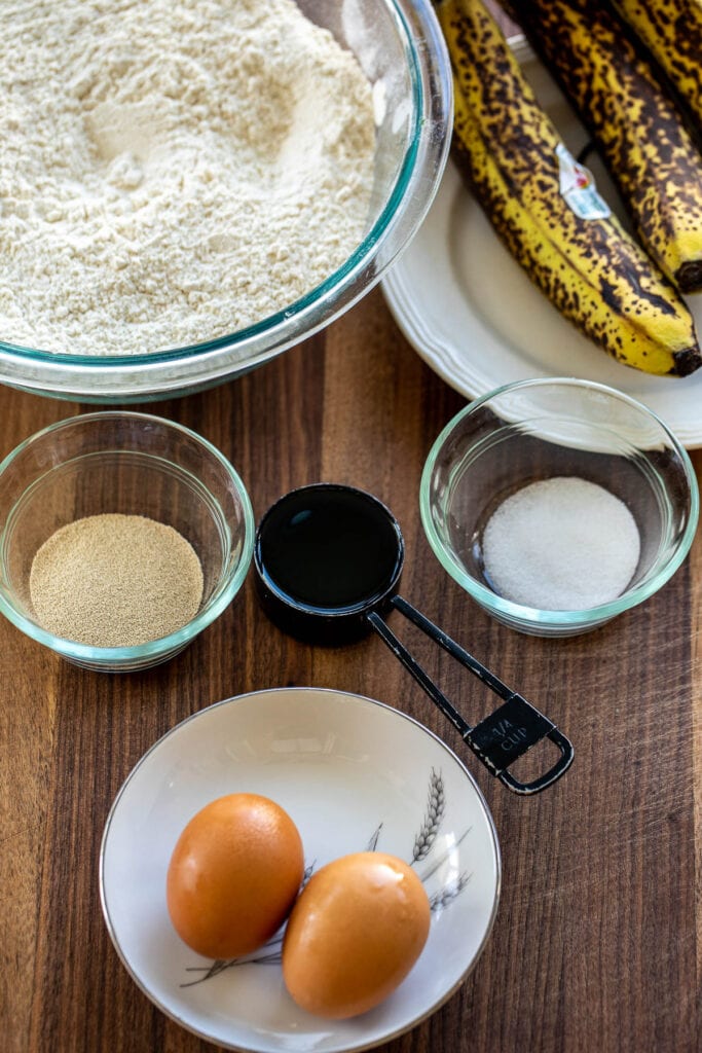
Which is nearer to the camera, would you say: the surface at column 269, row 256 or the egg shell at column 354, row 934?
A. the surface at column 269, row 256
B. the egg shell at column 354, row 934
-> B.
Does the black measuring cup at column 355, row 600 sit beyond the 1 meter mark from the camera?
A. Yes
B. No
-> B.
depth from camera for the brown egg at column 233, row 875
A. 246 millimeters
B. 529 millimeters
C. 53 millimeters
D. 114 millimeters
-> B.
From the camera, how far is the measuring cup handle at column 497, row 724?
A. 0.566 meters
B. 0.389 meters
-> A.
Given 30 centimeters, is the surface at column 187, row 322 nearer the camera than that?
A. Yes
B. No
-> B.
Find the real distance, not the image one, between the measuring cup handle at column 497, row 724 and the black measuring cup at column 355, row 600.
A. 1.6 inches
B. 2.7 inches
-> B.
